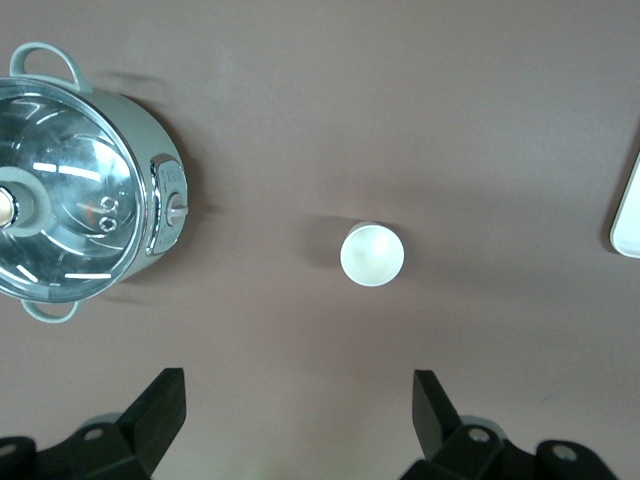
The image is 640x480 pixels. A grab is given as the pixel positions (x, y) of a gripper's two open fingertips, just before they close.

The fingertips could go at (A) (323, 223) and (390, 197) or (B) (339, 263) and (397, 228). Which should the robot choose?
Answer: B

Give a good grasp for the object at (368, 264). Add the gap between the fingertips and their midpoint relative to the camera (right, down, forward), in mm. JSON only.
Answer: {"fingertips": [[337, 259], [403, 238]], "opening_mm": 90, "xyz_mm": [61, 6, 506]}

